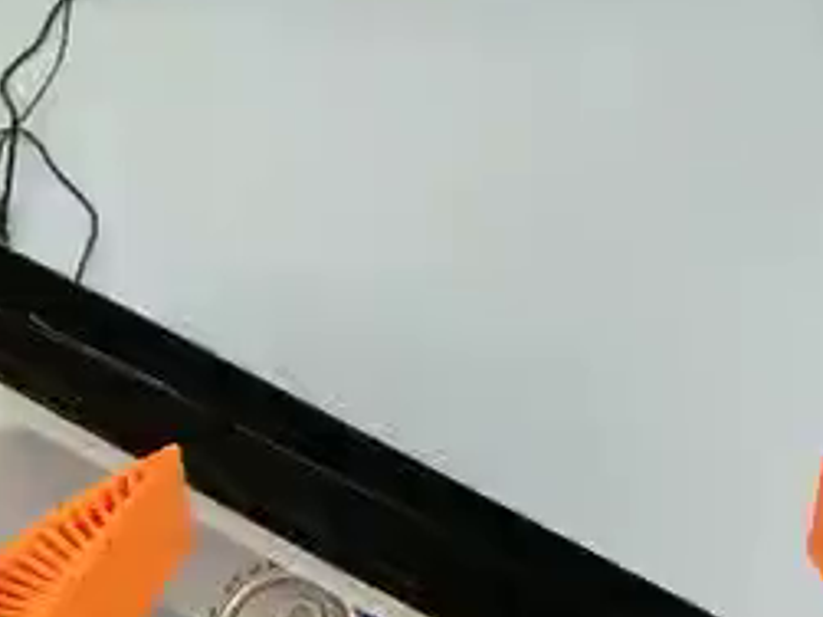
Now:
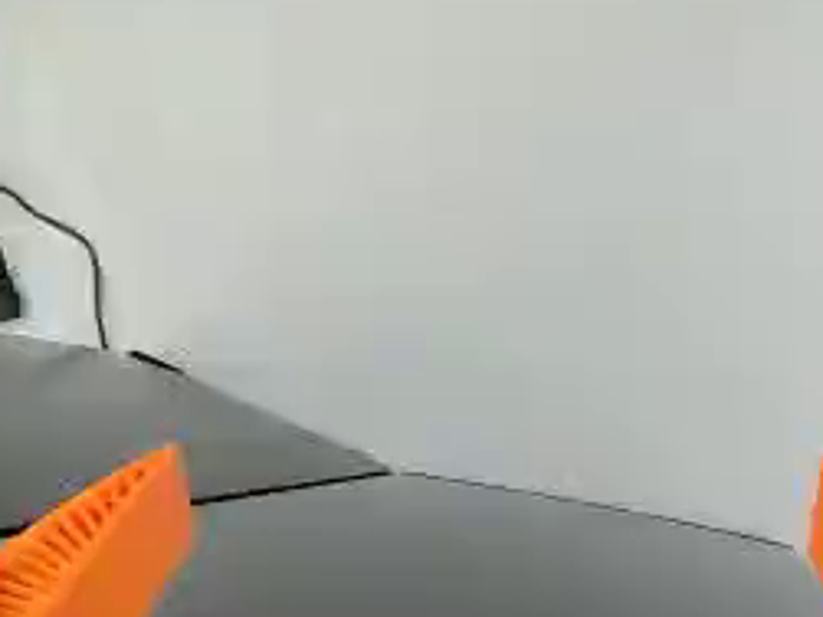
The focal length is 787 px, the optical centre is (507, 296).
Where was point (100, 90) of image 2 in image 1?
[162, 94]
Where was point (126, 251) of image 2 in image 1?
[125, 232]
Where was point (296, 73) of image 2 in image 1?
[341, 144]
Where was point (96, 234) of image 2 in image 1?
[105, 210]
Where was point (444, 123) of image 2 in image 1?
[453, 228]
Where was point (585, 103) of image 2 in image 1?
[575, 254]
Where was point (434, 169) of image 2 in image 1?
[431, 262]
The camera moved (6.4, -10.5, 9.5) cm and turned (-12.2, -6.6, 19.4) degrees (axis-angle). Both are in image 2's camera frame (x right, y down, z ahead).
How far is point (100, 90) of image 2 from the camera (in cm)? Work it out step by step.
In image 1: (162, 94)
Lens distortion: small
With the camera's turn undone = (162, 94) rotated by (12.2, 6.6, -19.4) degrees = (171, 38)
Disparity in x = 171 - 100 = 71 px
Pixels from centre = 171 - 507 = -336 px
Depth = (focal length * move right - pixels from centre * move ahead) / disparity = (787 * 6.4 - (-336) * 9.5) / 71 = (5036.8 - (-3192)) / 71 = 8228.8 / 71 = 115.9 cm
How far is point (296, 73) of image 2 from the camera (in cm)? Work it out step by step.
In image 1: (341, 144)
Lens distortion: small
With the camera's turn undone = (341, 144) rotated by (12.2, 6.6, -19.4) degrees = (355, 21)
Disparity in x = 355 - 296 = 59 px
Pixels from centre = 355 - 507 = -152 px
Depth = (focal length * move right - pixels from centre * move ahead) / disparity = (787 * 6.4 - (-152) * 9.5) / 59 = (5036.8 - (-1444)) / 59 = 6480.8 / 59 = 109.8 cm
